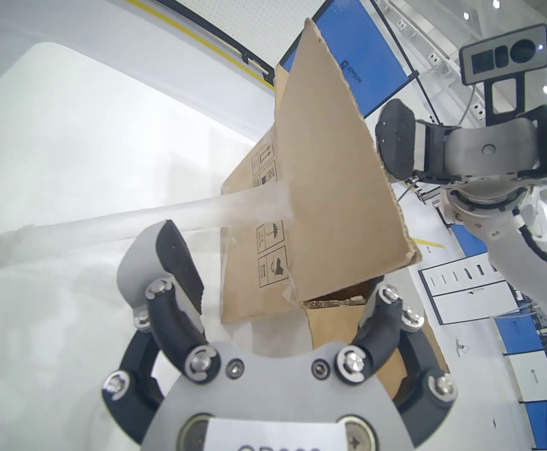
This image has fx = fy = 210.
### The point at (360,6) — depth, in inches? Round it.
Roughly 64 inches.

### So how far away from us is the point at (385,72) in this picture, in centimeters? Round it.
Roughly 223 centimeters.

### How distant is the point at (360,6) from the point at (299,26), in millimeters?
Roughly 553 millimeters.

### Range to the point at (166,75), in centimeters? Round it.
Roughly 126 centimeters.

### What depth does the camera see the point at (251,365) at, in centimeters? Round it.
Roughly 6 centimeters.

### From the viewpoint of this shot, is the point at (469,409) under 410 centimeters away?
Yes.

